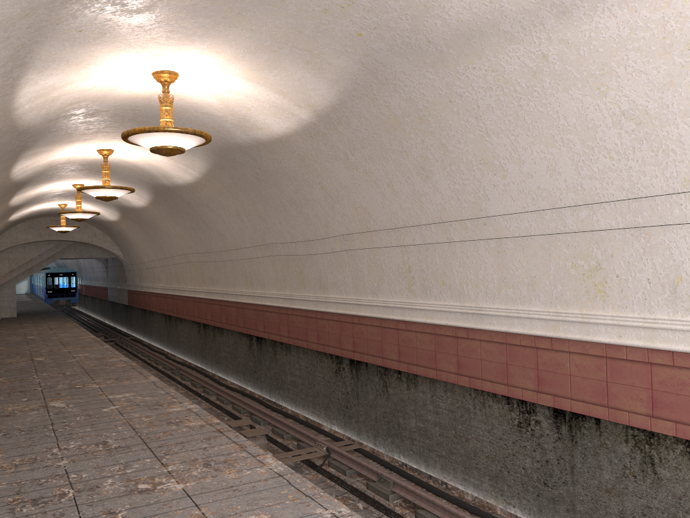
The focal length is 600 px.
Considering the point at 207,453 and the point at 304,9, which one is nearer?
the point at 304,9

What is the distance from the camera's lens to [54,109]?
7351 mm

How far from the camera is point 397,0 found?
15.6ft

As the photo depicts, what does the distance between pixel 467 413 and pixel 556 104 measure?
3733mm

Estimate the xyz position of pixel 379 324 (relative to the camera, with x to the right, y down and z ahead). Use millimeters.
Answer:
(487, 912, 8381)

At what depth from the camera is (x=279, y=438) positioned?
31.6 ft

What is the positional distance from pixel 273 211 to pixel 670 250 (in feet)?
22.9

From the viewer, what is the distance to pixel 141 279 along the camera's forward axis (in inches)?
905

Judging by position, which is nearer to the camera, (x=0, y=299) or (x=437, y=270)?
(x=437, y=270)

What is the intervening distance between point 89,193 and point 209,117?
3777mm

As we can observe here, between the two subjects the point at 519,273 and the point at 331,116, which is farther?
the point at 331,116

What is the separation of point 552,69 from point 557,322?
2340 mm

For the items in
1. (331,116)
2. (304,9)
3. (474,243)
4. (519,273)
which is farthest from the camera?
(331,116)

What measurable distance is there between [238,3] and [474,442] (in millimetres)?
5228

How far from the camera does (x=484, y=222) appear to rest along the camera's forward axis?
6266 mm

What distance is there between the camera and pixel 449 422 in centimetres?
726

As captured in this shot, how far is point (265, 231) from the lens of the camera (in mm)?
11226

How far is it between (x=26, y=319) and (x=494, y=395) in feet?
72.4

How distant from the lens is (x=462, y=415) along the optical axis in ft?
23.1

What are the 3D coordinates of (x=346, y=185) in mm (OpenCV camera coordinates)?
(14, -990, 8096)

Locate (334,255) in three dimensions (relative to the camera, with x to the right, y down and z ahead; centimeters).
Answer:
(-16, -5, 929)

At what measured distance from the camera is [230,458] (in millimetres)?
5439

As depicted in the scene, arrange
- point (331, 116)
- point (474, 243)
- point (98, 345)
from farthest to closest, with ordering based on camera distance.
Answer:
point (98, 345) → point (331, 116) → point (474, 243)
